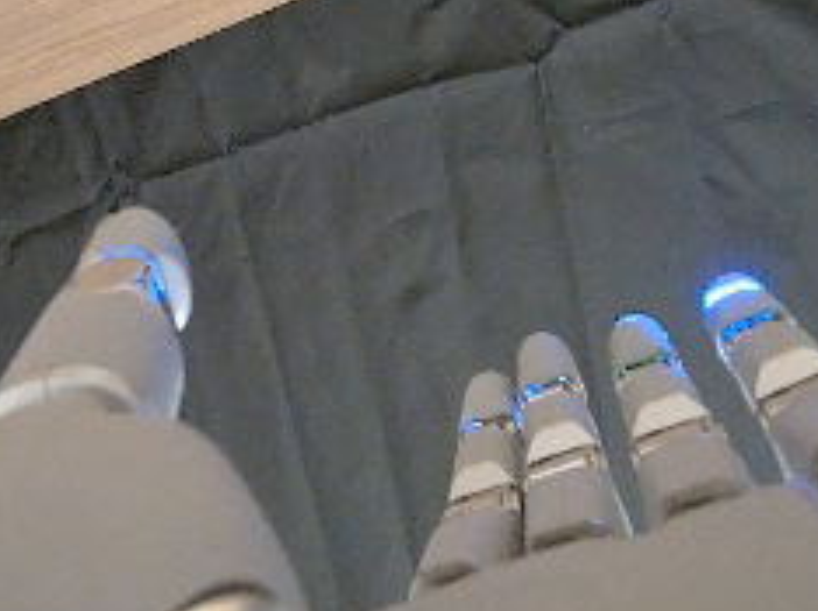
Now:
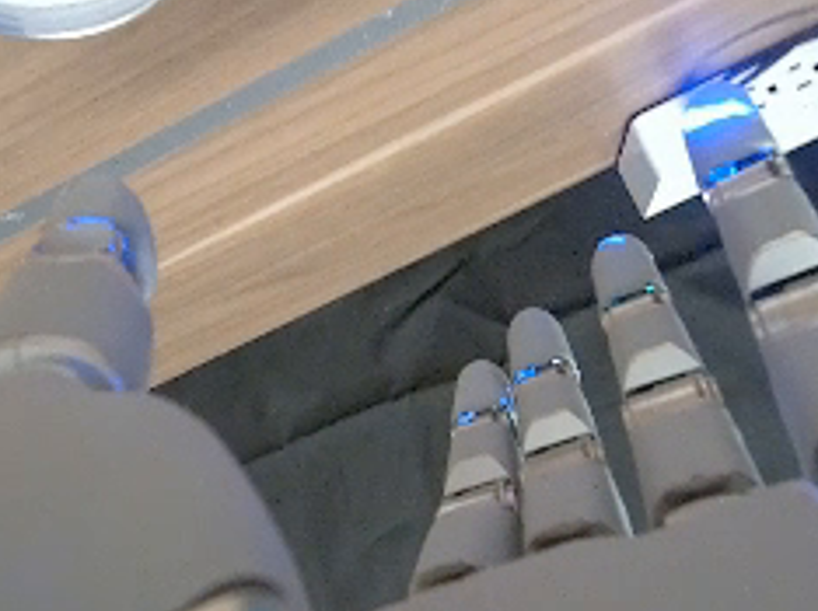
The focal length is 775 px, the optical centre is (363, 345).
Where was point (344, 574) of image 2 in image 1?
[359, 249]
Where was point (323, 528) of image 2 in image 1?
[344, 208]
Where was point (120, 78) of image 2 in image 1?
out of view
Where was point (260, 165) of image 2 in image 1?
out of view
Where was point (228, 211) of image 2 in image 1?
out of view
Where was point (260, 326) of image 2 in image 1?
out of view
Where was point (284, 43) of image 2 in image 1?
out of view
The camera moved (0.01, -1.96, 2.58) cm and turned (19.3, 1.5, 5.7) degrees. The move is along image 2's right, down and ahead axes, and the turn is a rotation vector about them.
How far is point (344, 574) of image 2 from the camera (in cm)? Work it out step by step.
In image 1: (359, 249)
Lens distortion: small, but non-square pixels can throw off triangulation
Depth ≈ 65.5 cm
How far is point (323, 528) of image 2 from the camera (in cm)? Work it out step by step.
In image 1: (344, 208)
Lens distortion: small, but non-square pixels can throw off triangulation
Depth ≈ 66.2 cm
